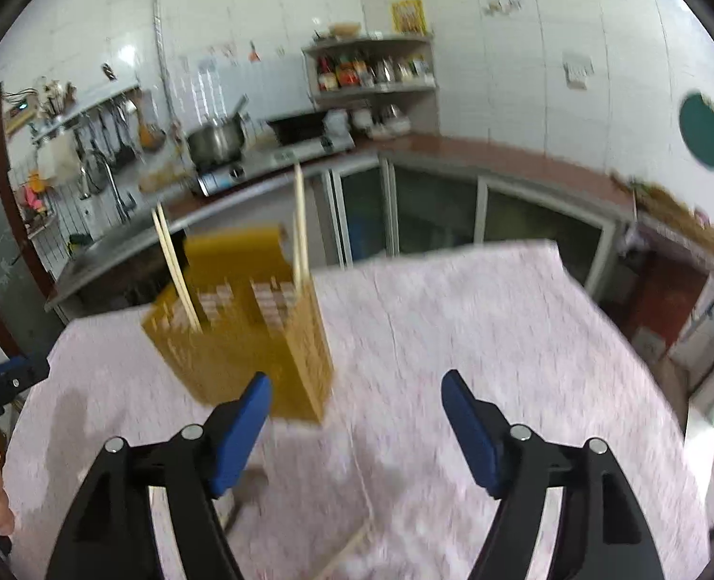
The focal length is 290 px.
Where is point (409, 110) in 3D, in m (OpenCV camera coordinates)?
(0.341, -1.170, 1.628)

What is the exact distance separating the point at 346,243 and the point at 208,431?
4.403ft

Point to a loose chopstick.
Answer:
(339, 558)

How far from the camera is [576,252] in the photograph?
79.6 cm

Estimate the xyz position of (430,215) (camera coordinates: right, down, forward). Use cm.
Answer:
(34.3, -35.0, 131.4)

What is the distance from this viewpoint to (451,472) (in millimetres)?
207

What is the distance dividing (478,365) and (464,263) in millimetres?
203

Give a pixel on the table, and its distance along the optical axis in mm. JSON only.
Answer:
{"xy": [496, 326], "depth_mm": 333}

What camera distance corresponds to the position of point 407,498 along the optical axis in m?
0.195

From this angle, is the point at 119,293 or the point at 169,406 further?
the point at 119,293

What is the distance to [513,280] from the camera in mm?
400

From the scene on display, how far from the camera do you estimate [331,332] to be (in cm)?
36.5

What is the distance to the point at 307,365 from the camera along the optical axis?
0.748 feet

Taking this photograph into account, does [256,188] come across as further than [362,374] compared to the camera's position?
Yes

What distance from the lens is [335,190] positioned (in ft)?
3.981

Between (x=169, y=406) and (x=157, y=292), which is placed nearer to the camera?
(x=169, y=406)

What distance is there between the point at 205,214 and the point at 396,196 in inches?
35.51

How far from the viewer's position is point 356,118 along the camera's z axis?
5.250 ft

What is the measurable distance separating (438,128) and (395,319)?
1633 mm
